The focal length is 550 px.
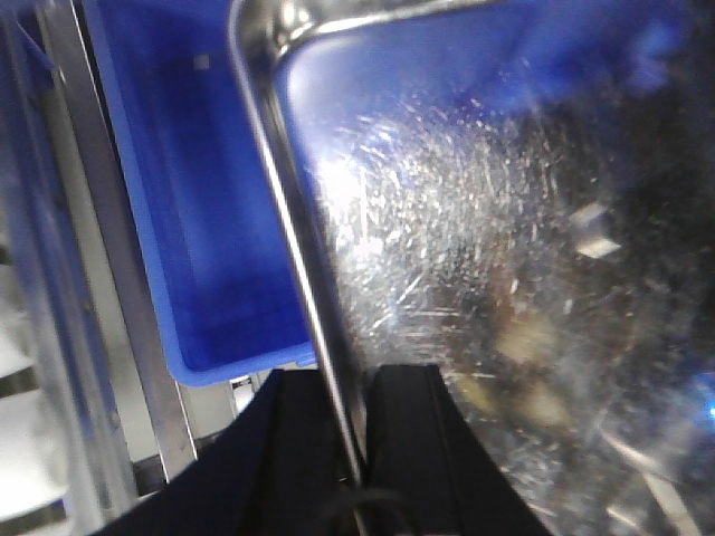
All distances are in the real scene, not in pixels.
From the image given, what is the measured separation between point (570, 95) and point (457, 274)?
6.6 centimetres

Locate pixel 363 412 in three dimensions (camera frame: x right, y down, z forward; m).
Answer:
(0.004, 0.033, 0.108)

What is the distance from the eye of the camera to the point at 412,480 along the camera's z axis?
0.08m

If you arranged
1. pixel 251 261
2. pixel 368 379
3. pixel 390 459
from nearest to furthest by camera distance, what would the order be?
1. pixel 390 459
2. pixel 368 379
3. pixel 251 261

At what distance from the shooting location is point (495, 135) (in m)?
0.16

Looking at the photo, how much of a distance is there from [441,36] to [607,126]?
58mm

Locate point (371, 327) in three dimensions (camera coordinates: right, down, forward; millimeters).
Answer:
(7, 21, 136)

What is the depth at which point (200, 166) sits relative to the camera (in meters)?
0.70

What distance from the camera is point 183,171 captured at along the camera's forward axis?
0.69 m

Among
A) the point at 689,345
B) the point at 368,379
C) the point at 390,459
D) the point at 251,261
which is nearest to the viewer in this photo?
the point at 390,459

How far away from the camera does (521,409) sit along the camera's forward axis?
0.494 feet

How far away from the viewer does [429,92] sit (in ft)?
0.51

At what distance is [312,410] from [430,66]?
103 mm

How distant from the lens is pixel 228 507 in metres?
0.07

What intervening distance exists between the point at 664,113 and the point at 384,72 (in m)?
0.09

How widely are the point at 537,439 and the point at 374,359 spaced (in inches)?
2.20

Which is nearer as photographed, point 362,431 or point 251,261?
point 362,431

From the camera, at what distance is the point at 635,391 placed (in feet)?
0.52

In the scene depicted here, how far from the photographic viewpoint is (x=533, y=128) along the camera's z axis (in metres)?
0.16

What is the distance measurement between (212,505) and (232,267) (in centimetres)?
61.3

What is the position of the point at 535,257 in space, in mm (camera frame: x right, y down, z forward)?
(54, 4, 156)

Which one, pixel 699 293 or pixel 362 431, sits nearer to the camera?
pixel 362 431

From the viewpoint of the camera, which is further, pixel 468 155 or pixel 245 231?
pixel 245 231
